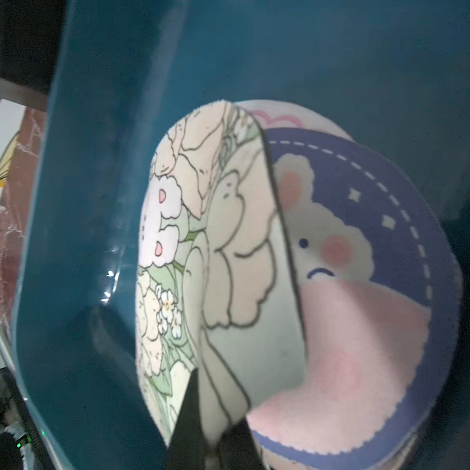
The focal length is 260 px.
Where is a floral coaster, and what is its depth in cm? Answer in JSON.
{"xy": [230, 252], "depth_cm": 6.6}
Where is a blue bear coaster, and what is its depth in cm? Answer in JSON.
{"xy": [369, 244], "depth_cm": 12.4}
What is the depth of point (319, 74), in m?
0.15
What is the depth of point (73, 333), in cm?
23.1
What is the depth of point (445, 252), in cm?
10.7
